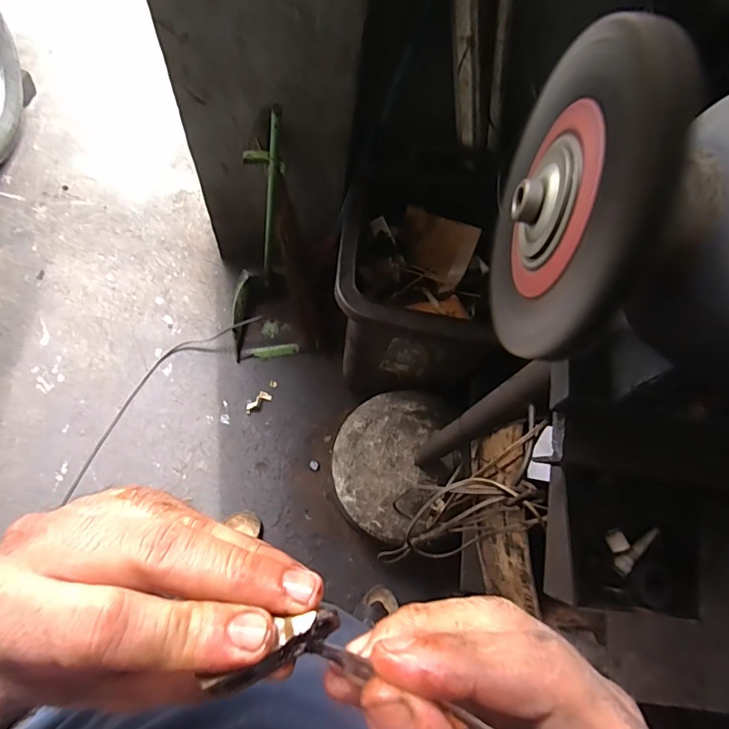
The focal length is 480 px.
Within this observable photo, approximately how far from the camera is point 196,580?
0.135 metres

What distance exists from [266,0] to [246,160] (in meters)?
0.274

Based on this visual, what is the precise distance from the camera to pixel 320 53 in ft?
2.900

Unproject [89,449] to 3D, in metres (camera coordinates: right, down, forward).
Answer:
(-0.820, 0.255, 1.386)

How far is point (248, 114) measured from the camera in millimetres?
1056

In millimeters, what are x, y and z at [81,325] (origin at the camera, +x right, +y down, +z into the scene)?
(-925, -124, 1529)

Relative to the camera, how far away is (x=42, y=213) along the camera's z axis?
1745 millimetres

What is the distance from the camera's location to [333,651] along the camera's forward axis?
0.143 metres

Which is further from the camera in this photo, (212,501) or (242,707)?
(212,501)

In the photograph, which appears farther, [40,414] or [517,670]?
[40,414]

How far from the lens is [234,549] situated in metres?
0.144

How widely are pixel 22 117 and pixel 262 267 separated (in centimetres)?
135.7

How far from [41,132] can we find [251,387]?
1478 millimetres

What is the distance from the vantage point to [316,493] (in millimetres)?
1349

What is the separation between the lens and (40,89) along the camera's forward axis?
206.1 cm

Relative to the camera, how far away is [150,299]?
5.163 ft

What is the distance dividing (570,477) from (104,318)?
1567 mm

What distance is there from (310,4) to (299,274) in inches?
24.63

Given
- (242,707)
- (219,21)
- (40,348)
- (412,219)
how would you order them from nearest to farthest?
(242,707) → (219,21) → (412,219) → (40,348)

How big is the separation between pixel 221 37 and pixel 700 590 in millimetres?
1064

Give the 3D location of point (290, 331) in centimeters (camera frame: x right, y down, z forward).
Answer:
(-24.1, -10.2, 152.2)

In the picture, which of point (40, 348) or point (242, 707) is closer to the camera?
point (242, 707)

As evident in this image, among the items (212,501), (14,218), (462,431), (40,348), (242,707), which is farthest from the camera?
(14,218)
